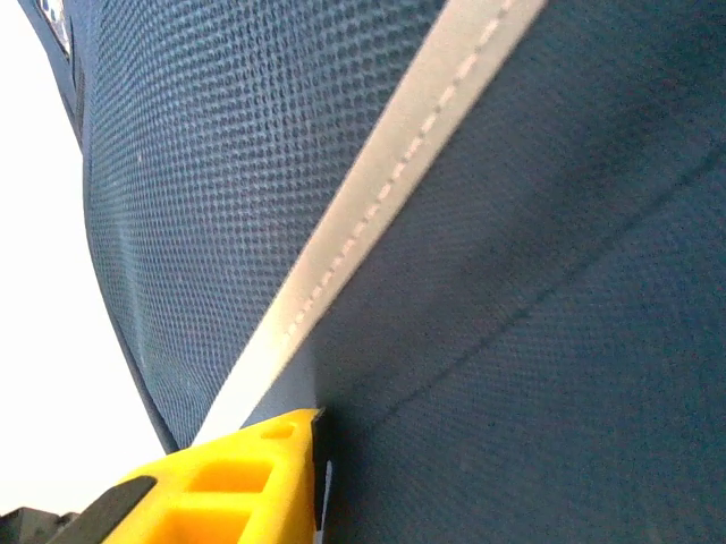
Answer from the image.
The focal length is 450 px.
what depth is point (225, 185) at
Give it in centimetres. 8.9 centimetres
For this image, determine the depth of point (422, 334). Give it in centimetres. 7.3 centimetres
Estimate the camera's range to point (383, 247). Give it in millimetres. 73 millimetres
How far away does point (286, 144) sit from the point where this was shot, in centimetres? 7.8 centimetres
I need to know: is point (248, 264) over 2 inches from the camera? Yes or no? Yes
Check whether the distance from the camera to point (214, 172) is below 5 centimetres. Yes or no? No
